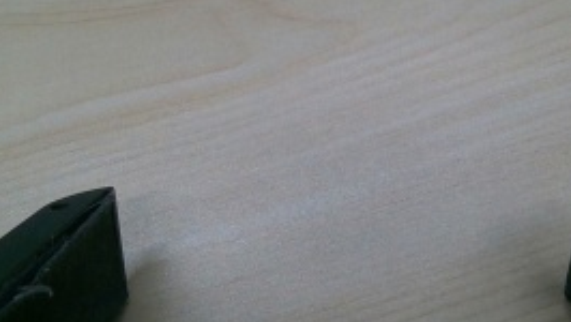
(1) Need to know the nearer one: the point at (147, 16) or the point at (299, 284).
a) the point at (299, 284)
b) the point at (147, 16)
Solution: a) the point at (299, 284)
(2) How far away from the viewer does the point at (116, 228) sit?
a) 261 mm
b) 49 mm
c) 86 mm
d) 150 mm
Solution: c) 86 mm
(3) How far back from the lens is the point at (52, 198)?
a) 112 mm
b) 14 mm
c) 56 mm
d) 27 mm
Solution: a) 112 mm
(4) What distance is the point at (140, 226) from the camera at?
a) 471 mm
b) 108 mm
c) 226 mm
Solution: b) 108 mm
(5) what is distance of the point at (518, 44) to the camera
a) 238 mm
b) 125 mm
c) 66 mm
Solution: b) 125 mm
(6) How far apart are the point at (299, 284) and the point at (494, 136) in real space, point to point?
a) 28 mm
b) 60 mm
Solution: b) 60 mm
